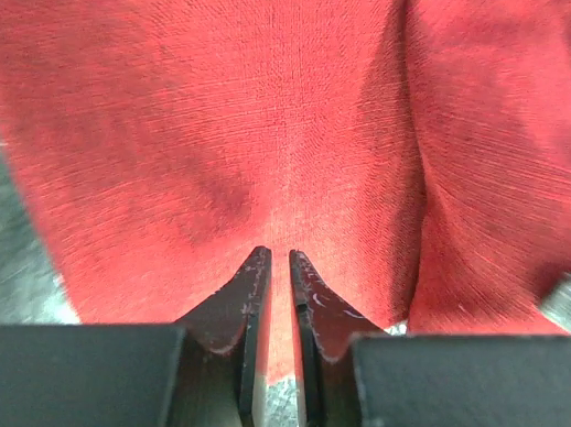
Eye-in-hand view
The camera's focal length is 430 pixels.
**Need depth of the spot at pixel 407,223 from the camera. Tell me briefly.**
Close to 18.5 centimeters.

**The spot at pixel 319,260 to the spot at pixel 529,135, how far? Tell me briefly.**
Around 8.9 centimeters, point to point.

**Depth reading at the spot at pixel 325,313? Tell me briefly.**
Maybe 8.9 centimeters.

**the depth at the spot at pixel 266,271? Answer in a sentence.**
Its depth is about 12.7 centimeters.

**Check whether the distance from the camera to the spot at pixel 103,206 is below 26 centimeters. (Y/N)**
Y.

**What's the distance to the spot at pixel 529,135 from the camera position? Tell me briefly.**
13.4 centimeters from the camera.

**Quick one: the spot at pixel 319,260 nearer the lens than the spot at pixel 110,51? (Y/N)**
N.

